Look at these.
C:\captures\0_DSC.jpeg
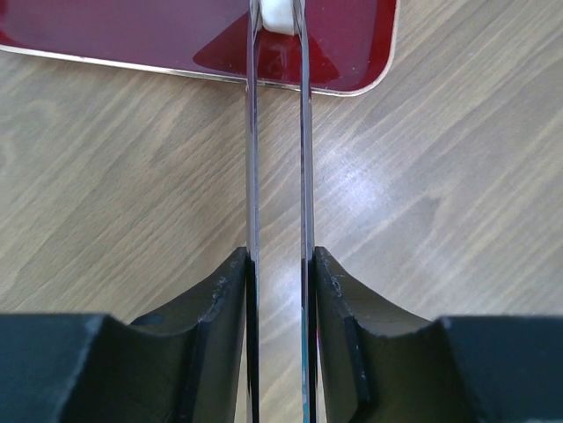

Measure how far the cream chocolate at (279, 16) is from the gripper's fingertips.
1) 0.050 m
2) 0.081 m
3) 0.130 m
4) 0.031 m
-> 3)
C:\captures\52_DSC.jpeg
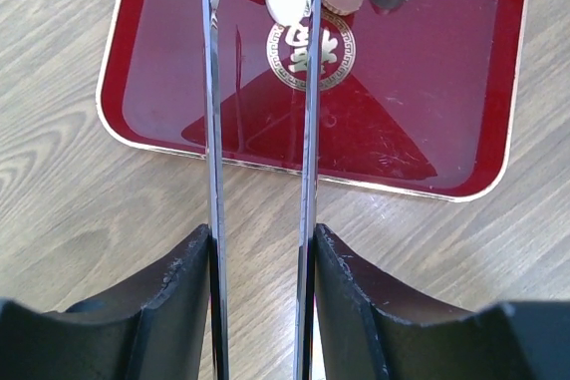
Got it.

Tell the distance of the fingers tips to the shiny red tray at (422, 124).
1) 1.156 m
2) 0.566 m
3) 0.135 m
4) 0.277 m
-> 3)
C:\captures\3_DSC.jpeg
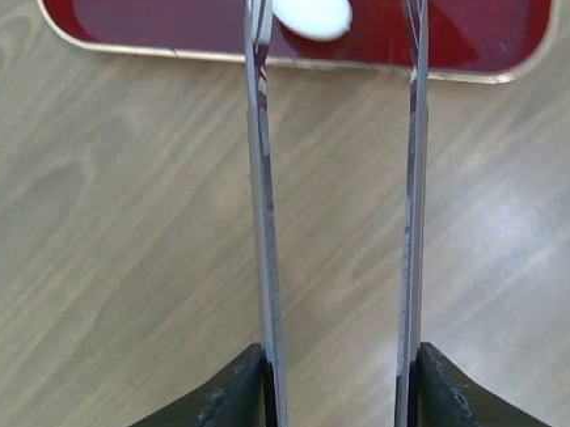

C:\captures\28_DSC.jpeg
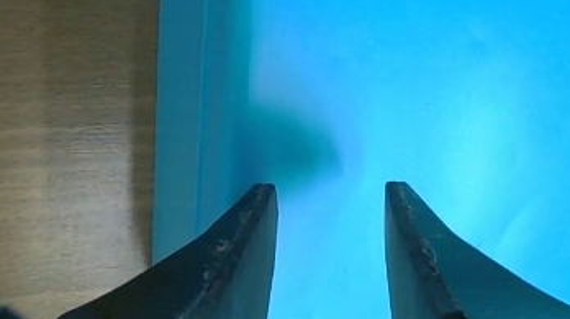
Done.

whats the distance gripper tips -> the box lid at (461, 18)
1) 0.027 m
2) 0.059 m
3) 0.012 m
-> 2)
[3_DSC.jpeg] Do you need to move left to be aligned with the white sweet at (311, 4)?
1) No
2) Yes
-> 2)
